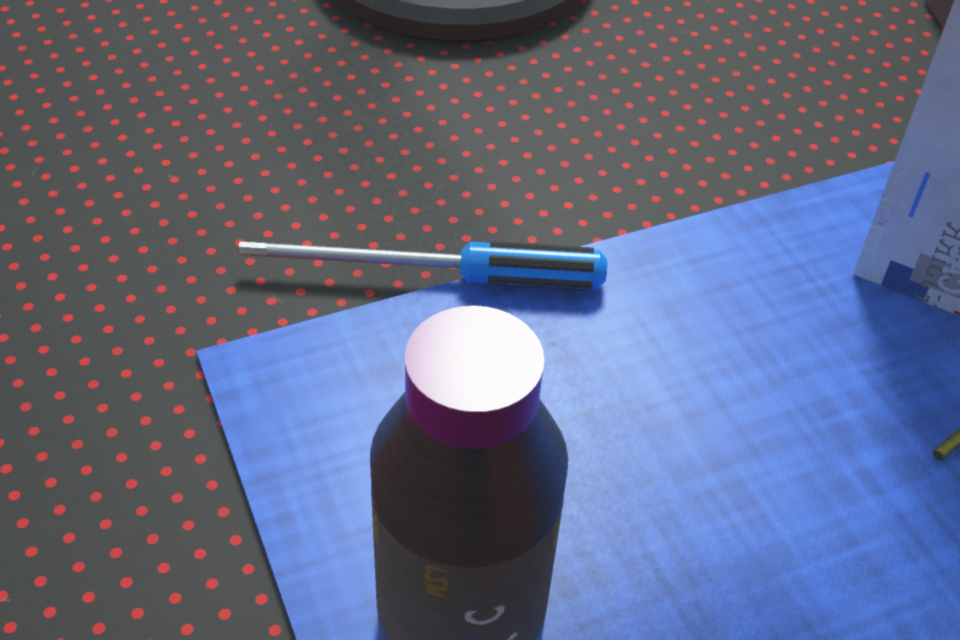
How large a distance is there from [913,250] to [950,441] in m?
0.07

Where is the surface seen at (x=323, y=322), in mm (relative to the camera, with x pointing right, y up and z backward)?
(-55, -1, -425)

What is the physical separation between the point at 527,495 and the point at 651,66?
1.030 feet

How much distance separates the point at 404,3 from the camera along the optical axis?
0.54 meters

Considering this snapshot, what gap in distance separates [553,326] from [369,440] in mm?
80

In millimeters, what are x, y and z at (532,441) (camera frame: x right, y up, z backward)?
(12, -27, -271)

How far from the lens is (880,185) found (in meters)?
0.49

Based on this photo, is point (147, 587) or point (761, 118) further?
point (761, 118)

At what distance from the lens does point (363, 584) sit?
0.36 m

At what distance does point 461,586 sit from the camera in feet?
0.94

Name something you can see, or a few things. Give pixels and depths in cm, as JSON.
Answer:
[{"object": "bottle", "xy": [467, 485], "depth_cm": 26.7}]

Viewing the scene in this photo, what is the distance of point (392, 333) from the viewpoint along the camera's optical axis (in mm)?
423

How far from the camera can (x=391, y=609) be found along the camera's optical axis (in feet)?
1.03

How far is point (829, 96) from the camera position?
1.740 feet

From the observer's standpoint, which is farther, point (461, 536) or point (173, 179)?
point (173, 179)

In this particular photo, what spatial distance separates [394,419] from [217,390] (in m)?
0.14

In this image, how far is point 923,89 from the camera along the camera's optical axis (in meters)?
0.39

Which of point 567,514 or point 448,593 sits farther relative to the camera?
point 567,514
